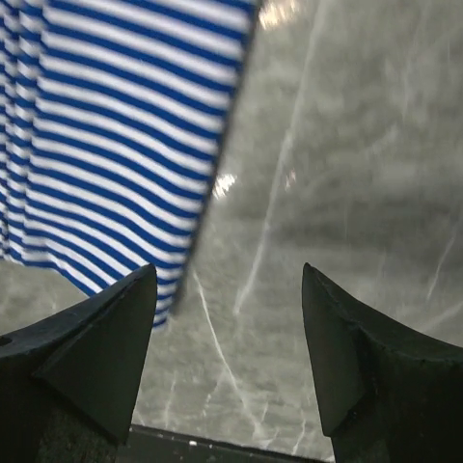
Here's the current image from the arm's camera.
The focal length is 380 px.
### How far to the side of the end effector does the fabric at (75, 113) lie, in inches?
3 in to the left

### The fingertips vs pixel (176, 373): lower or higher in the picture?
higher

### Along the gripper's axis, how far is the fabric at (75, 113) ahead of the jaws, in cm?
approximately 7 cm

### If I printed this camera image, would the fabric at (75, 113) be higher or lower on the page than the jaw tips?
higher

